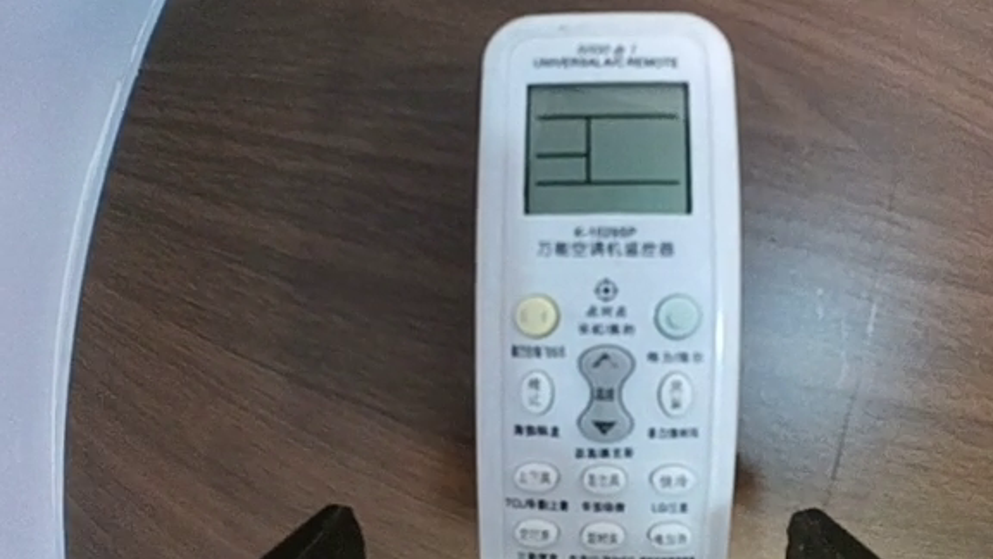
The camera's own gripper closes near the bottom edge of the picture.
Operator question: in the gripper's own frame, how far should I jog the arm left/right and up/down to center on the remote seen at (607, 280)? 6 millimeters to the right and 38 millimeters up
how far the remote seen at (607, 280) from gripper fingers 48 millimeters
